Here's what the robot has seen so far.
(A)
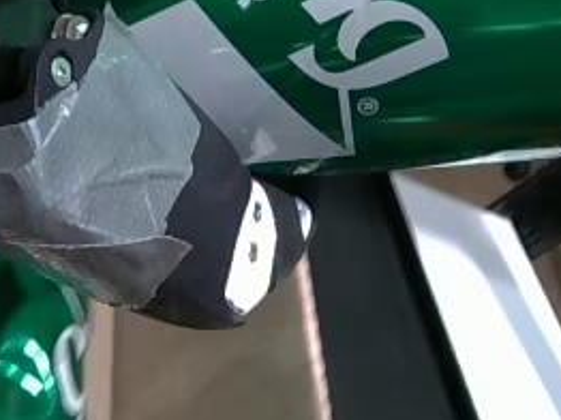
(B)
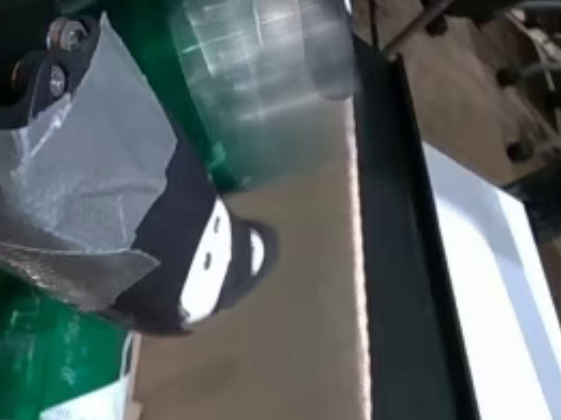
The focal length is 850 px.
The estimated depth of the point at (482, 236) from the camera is 55.8 centimeters.
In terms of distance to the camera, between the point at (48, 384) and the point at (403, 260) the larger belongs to the point at (403, 260).
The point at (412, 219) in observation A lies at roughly 51.5 centimeters from the camera.
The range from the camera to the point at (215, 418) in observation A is 24.0 centimeters.
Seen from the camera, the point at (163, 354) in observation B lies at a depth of 27.0 centimeters.
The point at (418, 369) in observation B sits 42.5 centimeters from the camera.
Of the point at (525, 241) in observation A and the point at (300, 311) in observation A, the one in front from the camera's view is the point at (300, 311) in observation A.
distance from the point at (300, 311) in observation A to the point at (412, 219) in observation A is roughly 28.9 centimeters
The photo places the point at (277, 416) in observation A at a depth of 22.4 centimeters.
